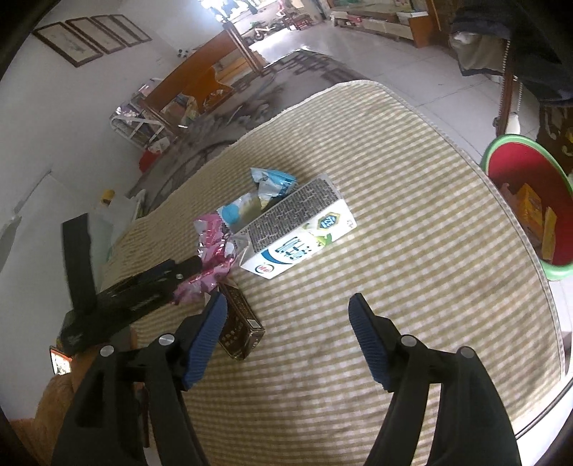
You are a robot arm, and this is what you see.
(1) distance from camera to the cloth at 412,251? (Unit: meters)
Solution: 0.175 metres
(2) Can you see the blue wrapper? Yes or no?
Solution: yes
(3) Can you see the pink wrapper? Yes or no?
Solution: yes
